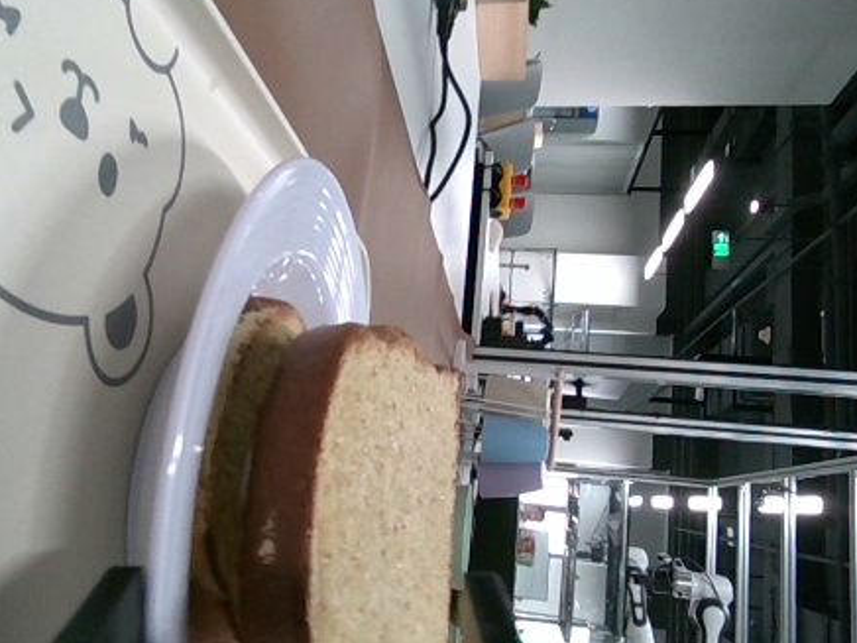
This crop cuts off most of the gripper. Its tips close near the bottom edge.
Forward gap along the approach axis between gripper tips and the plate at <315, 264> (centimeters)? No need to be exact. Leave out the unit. 13
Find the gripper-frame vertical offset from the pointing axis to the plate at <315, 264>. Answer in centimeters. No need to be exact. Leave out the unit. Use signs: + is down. -8
